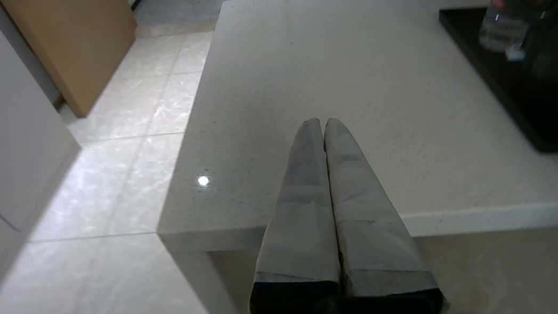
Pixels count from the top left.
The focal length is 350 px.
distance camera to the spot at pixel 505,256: 1.17 meters.
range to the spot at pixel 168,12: 3.15 meters.
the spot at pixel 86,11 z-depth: 2.12 meters.
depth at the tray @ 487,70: 0.47 meters.
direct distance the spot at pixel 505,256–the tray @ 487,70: 0.98 meters.
